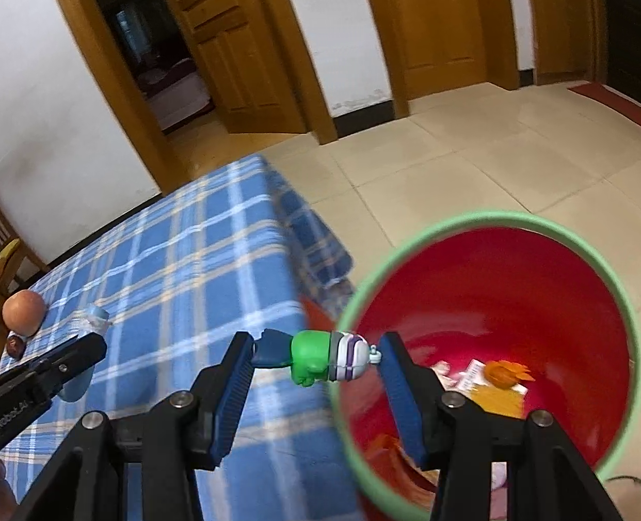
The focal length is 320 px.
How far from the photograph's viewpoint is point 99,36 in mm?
926

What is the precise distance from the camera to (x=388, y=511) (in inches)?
5.22

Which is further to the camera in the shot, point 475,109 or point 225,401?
point 475,109

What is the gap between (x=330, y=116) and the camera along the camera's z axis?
4.959 ft

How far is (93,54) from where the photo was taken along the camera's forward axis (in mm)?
941

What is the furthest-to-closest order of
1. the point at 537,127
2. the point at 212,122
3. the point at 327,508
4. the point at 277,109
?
the point at 212,122
the point at 277,109
the point at 537,127
the point at 327,508

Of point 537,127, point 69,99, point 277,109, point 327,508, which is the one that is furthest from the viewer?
point 277,109

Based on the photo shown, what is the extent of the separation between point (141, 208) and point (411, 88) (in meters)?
1.753

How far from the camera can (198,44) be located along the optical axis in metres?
1.639

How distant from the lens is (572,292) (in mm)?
215

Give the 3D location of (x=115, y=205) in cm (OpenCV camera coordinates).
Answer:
(-115.6, -31.1, 150.1)

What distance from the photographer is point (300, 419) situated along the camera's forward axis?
0.170 m

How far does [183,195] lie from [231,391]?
38.4 centimetres

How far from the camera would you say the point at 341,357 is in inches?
4.30

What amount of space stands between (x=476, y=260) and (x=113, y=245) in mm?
465

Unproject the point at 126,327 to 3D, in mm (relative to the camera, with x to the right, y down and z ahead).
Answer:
(-192, 66, 268)

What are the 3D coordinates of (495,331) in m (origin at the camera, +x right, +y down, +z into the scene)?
(0.212, 0.086, 0.337)

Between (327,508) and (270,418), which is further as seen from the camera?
(270,418)

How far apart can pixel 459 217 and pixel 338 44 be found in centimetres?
142.0

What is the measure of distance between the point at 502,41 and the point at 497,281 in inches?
81.03

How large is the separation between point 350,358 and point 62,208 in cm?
199.8

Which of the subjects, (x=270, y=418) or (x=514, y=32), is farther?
(x=514, y=32)

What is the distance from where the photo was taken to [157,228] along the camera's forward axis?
37.3 cm
